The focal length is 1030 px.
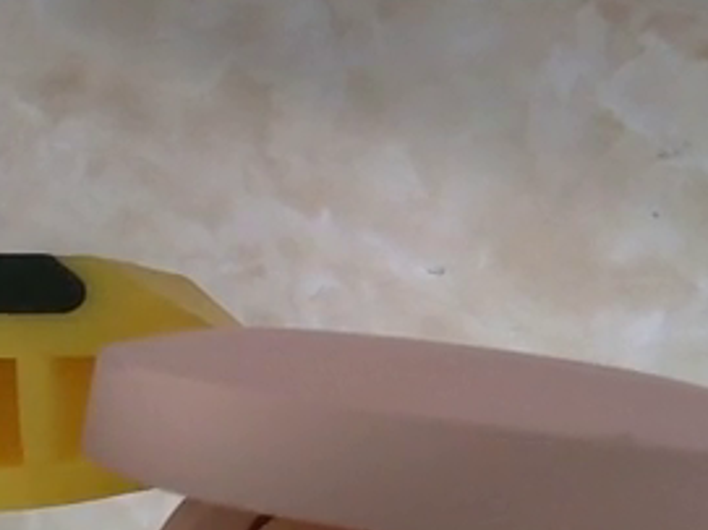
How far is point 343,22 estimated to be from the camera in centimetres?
36.4

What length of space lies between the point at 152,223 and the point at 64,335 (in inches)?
11.24

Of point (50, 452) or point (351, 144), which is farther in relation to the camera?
point (351, 144)

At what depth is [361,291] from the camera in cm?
35.7

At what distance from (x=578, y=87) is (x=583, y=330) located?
3.12 inches

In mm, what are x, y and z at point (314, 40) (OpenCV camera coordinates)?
(-14, -81, 367)

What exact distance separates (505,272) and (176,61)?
5.76 inches

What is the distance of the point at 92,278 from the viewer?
102 mm

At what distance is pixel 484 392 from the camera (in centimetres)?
7.8

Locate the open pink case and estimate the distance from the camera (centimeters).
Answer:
(510,468), 6.7 centimeters

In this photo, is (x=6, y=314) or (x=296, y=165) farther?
(x=296, y=165)

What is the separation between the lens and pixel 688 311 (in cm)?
32.7

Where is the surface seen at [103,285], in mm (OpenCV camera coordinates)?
(-25, 2, 102)

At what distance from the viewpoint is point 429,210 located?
13.86 inches

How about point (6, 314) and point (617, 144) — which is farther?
point (617, 144)

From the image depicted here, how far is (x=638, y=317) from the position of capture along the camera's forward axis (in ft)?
1.085

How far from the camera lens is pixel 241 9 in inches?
14.79

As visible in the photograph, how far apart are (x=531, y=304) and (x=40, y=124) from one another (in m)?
0.202
